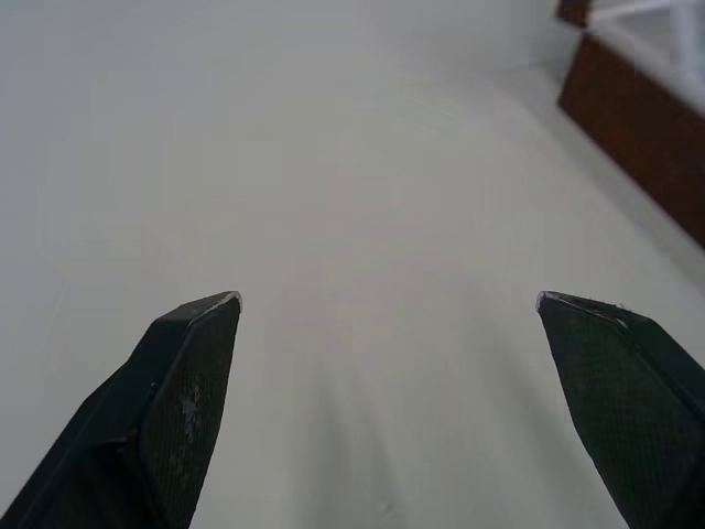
The depth of the point at x=159, y=506 is 59 mm.
In camera coordinates, the point at x=581, y=92 has a depth of 273 mm.
From the viewpoint of this photo, the point at x=312, y=371 is 177 mm away.
Ranking the point at x=316, y=363 and the point at x=175, y=380 by depth, the farther comes out as the point at x=316, y=363.
The estimated depth of the point at x=595, y=406 from the camera is 79 mm.
